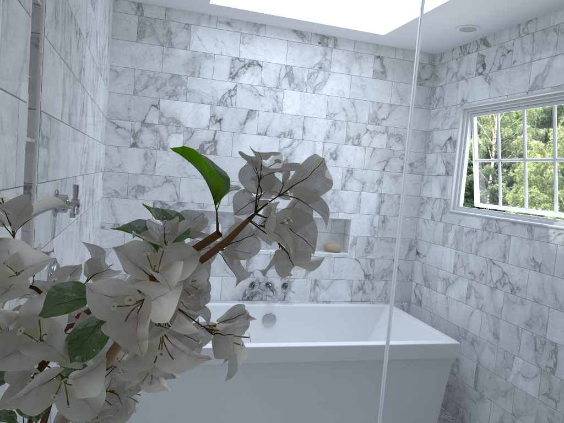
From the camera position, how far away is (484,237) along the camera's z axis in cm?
443

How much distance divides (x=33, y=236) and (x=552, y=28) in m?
5.07

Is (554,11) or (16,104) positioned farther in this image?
(554,11)

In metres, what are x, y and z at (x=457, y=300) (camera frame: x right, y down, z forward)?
(1.56, 0.79, 4.33)

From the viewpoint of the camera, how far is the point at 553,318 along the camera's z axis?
363cm

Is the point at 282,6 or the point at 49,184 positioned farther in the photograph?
the point at 282,6

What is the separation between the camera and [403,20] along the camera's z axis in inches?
214

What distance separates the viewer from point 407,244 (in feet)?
16.6

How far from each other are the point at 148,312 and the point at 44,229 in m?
3.88

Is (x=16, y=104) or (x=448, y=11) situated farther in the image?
(x=448, y=11)

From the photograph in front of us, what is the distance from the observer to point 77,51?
14.8 feet

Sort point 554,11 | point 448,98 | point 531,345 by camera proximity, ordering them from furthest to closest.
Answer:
1. point 448,98
2. point 554,11
3. point 531,345

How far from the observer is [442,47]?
5.62 metres

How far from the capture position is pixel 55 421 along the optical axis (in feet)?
1.44

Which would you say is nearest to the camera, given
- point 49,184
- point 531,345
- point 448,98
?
point 531,345

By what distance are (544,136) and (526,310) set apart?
1.74 metres

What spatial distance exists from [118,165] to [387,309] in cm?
324

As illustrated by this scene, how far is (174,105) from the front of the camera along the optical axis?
559 centimetres

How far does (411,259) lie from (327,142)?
1584 millimetres

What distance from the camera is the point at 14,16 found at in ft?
12.7

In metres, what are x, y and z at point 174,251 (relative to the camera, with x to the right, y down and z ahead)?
(-0.08, 0.03, 0.37)

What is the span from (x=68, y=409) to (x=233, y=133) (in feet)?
17.3

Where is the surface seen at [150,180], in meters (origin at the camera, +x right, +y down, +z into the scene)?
(-1.44, -0.34, 5.35)
